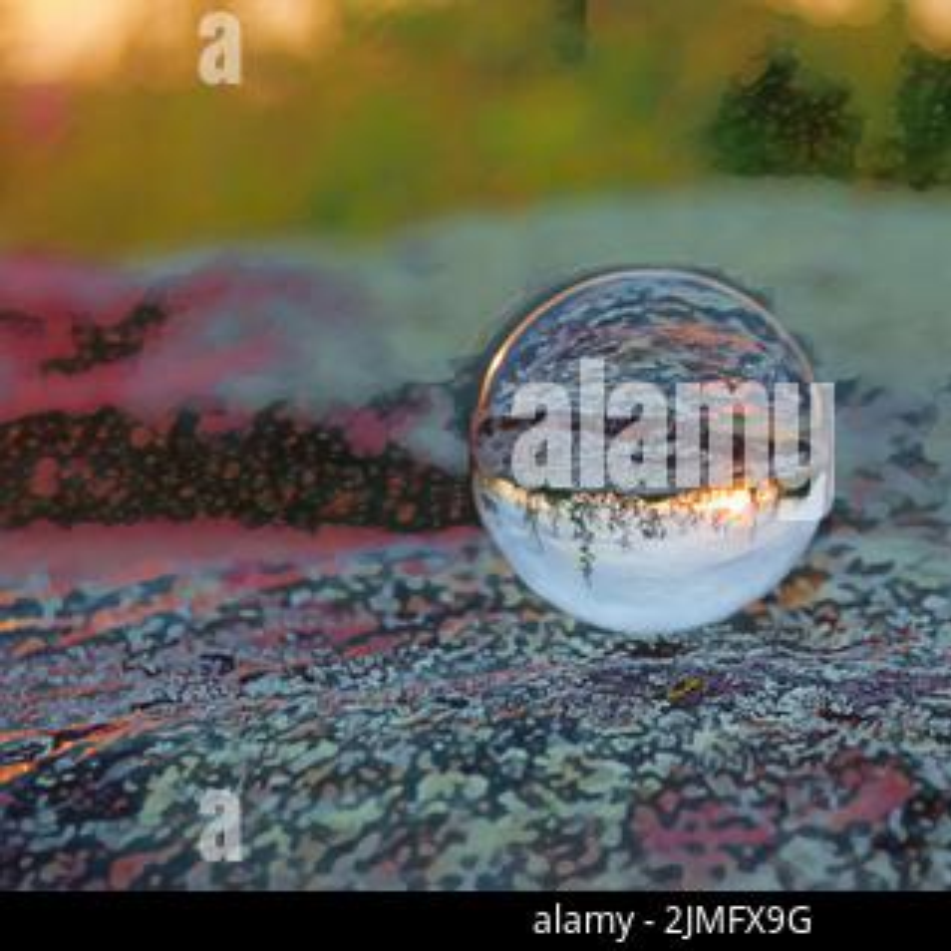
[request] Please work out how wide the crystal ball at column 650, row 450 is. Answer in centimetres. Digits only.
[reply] 8.0
